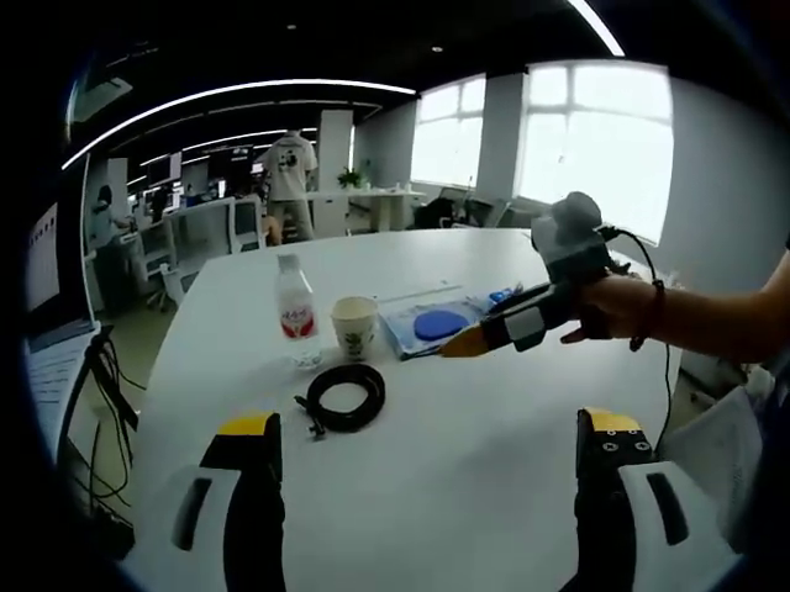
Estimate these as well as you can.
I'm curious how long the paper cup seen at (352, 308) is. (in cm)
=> about 9.7 centimetres
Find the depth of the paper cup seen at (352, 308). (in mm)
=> about 395 millimetres
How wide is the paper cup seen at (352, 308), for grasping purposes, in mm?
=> about 57 millimetres
